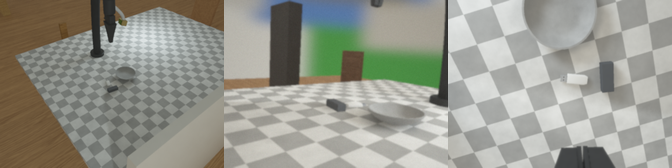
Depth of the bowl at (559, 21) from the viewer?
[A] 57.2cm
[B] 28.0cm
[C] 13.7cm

B

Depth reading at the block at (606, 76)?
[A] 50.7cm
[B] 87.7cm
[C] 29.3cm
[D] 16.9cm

C

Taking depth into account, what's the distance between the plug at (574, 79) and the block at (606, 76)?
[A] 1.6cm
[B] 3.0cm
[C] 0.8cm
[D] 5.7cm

D

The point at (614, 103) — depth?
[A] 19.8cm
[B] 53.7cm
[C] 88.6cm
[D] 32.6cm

D

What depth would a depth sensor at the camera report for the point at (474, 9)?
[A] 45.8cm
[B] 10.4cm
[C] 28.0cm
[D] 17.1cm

C

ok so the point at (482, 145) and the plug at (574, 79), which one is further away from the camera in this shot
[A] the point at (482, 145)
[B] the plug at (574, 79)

A

